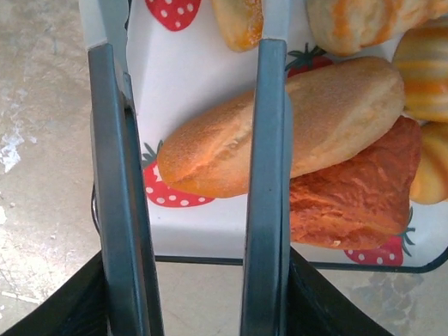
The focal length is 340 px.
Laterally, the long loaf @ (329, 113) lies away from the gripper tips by 8.7 cm to the right.
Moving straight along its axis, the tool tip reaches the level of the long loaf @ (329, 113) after 13.7 cm.
